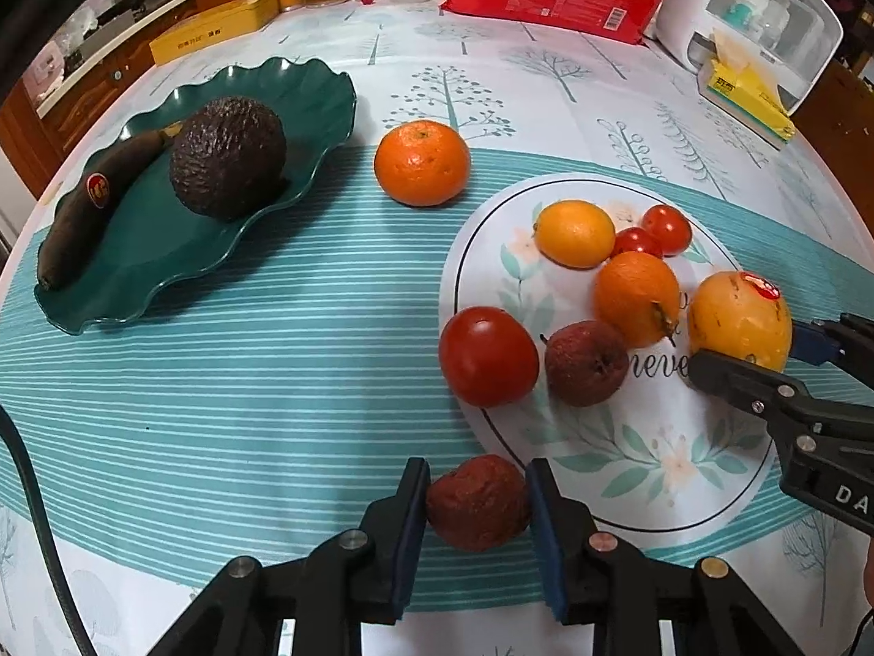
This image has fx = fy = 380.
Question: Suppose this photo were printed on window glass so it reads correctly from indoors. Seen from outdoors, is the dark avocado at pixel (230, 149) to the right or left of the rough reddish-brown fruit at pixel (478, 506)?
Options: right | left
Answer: right

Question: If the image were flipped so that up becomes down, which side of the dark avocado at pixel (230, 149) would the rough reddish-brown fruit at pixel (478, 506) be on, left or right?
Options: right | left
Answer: right

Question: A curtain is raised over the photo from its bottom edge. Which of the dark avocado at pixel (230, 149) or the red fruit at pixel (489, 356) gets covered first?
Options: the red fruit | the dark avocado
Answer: the red fruit

